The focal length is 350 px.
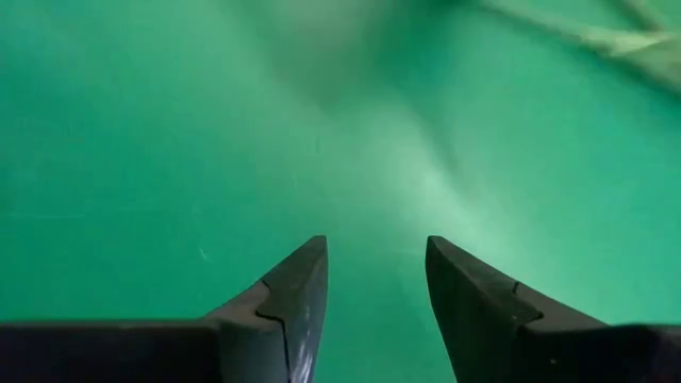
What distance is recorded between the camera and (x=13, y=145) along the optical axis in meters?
0.248

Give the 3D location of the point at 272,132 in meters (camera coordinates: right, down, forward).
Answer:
(-0.045, -0.038, 0.215)

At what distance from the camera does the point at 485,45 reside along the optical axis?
0.204m

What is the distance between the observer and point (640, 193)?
174 mm

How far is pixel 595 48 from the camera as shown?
0.193m

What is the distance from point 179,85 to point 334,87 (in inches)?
4.30

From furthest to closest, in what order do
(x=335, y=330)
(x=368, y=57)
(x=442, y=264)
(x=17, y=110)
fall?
(x=17, y=110) → (x=368, y=57) → (x=335, y=330) → (x=442, y=264)

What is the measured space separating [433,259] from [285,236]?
0.120 m

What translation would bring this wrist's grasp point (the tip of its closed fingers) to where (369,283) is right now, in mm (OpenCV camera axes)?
(3, 30, 78)

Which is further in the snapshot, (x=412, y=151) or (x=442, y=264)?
(x=412, y=151)

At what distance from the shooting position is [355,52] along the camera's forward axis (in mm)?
217

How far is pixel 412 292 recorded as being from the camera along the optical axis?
18.2cm

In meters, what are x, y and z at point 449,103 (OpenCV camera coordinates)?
(0.061, -0.052, 0.200)

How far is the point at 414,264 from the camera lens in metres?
0.185

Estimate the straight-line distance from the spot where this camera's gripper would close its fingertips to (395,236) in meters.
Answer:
0.082

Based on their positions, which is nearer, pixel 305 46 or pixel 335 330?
pixel 335 330

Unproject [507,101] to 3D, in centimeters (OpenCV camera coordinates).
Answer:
(9.2, -5.2, 19.5)

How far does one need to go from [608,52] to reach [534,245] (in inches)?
4.64

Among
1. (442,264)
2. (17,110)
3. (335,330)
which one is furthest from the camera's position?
(17,110)

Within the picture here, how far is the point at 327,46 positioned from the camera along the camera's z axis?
0.221 meters

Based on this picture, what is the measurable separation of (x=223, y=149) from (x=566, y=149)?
0.200 m

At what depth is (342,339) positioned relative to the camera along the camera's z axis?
0.183 m

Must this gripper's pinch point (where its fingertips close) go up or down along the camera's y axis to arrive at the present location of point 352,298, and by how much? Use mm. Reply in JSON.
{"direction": "down", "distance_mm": 38}

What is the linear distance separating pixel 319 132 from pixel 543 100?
0.423 feet

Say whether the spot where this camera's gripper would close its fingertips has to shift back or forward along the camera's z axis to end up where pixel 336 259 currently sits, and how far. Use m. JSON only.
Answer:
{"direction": "forward", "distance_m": 0.083}

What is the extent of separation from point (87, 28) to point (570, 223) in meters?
0.353

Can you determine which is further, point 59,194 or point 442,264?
point 59,194
